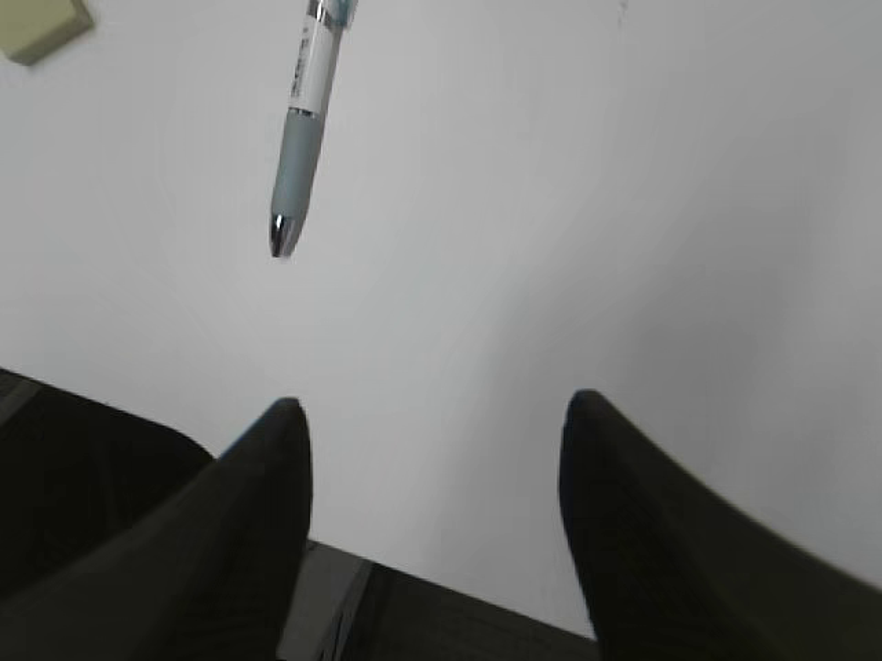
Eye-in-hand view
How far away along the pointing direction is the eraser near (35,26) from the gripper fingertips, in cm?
about 16.9 cm
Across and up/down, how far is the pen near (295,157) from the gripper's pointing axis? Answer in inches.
1.9 in to the left, 0.8 in up
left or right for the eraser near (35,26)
left
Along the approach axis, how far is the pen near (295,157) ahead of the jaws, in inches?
about 5.8 in
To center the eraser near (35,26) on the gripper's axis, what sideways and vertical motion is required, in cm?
14.1 cm to the left, 6.3 cm up
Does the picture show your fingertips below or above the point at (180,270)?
below
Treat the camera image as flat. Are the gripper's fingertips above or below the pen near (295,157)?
below
